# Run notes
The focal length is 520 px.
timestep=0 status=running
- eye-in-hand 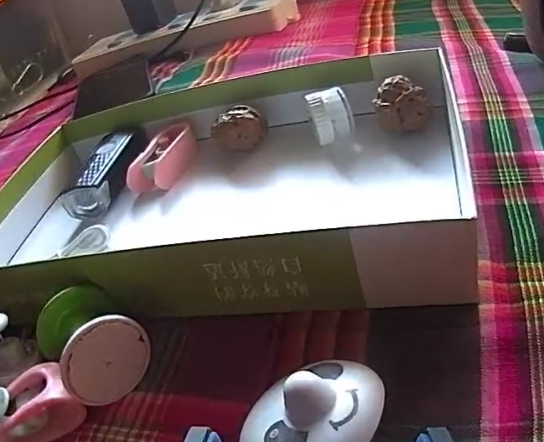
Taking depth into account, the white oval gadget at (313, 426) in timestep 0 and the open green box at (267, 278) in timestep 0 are six centimetres apart.
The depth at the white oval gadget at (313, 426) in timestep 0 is twelve centimetres.
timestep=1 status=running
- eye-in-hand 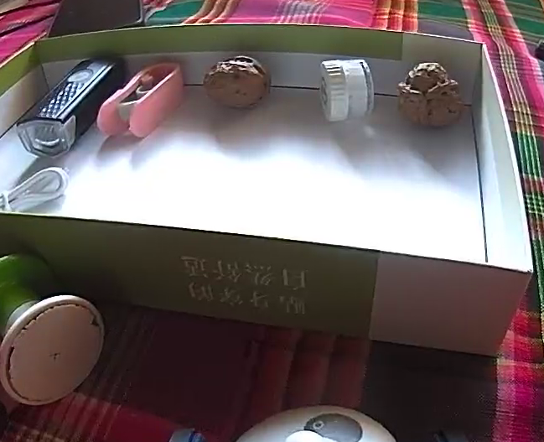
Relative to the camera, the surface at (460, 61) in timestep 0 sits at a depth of thirty-one centimetres.
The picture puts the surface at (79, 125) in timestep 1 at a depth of twenty-two centimetres.
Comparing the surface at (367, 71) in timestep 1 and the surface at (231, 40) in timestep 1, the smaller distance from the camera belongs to the surface at (367, 71) in timestep 1.
